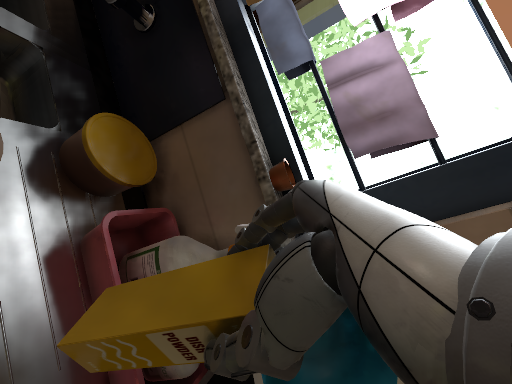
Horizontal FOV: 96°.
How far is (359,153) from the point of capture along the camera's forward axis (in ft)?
1.267

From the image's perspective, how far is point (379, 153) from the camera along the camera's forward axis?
38.8 centimetres

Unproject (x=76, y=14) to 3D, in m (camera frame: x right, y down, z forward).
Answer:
(-0.381, -0.377, 0.487)

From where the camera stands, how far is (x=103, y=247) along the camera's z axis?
0.307 m

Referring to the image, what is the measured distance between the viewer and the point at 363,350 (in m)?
0.296

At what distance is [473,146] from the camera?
574.3 centimetres

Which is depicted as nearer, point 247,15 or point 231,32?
point 231,32

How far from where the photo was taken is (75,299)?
309mm

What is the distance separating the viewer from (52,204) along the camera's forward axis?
0.324 m

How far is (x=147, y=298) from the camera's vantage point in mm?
189

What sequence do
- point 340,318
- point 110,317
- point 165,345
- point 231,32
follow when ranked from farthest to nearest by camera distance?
point 231,32 > point 340,318 > point 110,317 > point 165,345

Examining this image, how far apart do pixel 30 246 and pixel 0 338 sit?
0.098 metres

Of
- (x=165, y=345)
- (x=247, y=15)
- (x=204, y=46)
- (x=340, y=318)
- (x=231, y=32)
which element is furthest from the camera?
(x=247, y=15)

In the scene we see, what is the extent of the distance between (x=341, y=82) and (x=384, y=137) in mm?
119

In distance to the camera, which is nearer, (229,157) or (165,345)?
(165,345)

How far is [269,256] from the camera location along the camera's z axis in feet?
0.553

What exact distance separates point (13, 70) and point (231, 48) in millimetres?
393

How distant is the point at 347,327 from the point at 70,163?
0.466 meters

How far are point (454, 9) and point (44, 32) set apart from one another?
9007mm

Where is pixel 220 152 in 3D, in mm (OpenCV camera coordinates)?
(-65, -72, 419)

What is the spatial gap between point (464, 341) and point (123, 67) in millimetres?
640

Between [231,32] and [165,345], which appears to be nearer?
[165,345]

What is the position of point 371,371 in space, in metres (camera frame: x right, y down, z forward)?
(0.138, 0.215, 0.274)
